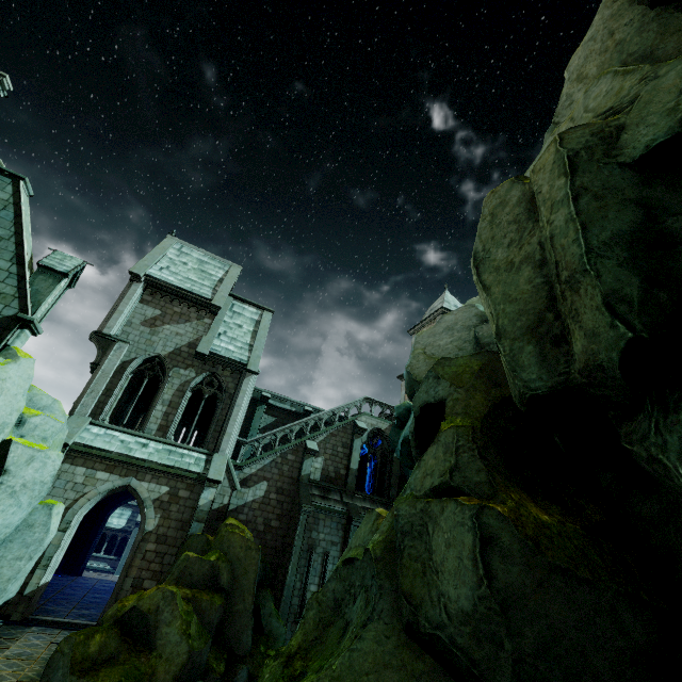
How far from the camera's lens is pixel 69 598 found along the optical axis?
54.1ft

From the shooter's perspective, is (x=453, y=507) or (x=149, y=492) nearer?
(x=453, y=507)

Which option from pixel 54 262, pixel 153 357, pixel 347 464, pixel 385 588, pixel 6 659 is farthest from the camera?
pixel 347 464

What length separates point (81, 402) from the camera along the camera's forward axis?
54.6 feet

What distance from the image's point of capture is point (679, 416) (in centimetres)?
400

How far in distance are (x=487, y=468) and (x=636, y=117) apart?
6254 millimetres

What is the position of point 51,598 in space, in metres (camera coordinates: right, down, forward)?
(-13.50, 12.00, 15.91)

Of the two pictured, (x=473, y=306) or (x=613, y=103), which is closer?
(x=613, y=103)

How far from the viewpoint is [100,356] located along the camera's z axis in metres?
18.0

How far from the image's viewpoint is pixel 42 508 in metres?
12.2

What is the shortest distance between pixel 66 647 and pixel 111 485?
7.32 metres

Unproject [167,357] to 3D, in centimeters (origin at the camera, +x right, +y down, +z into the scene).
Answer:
(-993, 95, 1956)

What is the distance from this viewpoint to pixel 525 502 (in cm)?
557

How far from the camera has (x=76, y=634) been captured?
9.33 metres

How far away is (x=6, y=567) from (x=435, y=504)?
14337 millimetres

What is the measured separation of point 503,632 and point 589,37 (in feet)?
41.9

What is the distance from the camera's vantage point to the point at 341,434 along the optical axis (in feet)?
75.6

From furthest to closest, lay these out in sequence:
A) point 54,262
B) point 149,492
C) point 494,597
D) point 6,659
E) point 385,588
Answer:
point 149,492 > point 54,262 > point 6,659 > point 385,588 > point 494,597

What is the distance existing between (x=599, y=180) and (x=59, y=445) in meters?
18.9

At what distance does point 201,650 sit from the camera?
34.4 ft

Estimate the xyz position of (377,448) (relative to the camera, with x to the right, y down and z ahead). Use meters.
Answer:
(2.57, 7.49, 23.86)

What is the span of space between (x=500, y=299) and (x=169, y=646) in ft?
42.7

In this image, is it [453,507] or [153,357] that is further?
[153,357]
